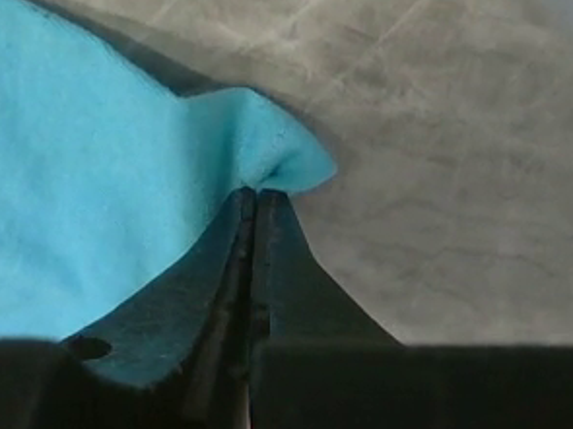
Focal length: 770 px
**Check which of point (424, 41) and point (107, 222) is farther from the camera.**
point (107, 222)

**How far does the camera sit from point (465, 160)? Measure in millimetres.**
147

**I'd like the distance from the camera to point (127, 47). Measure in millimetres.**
135

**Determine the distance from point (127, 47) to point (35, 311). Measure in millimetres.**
66

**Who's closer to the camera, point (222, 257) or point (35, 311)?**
point (222, 257)

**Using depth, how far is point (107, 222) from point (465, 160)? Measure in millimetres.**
72

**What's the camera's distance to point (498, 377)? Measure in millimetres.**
34

